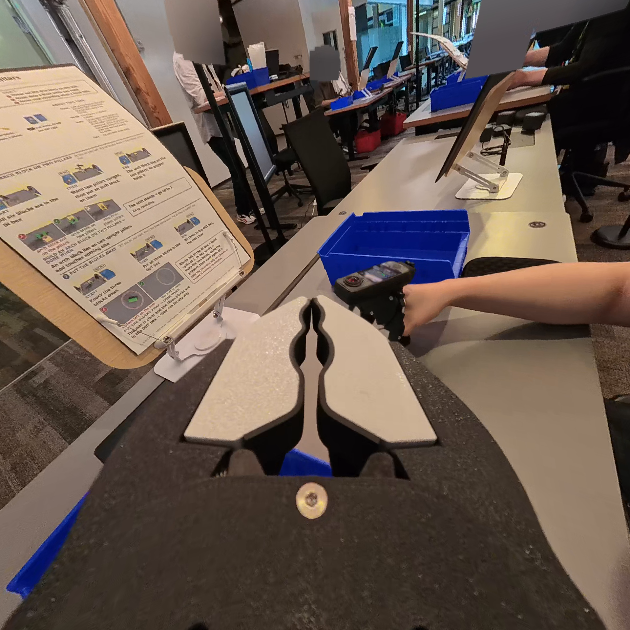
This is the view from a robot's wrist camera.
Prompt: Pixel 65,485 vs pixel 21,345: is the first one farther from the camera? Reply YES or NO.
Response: NO

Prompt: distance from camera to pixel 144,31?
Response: approximately 381.6 cm

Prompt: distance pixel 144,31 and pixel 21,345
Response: approximately 459.8 cm

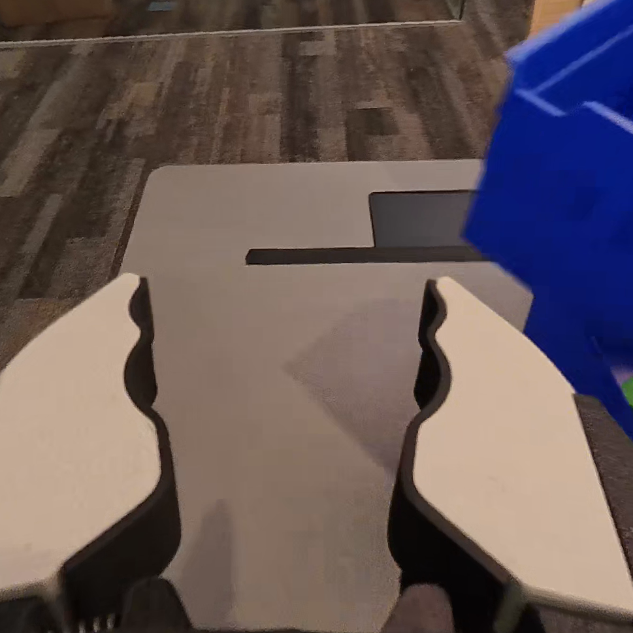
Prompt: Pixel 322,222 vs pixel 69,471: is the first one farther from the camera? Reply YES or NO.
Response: YES

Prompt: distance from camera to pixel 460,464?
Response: approximately 7.8 cm

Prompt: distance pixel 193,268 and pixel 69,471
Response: approximately 48.9 cm

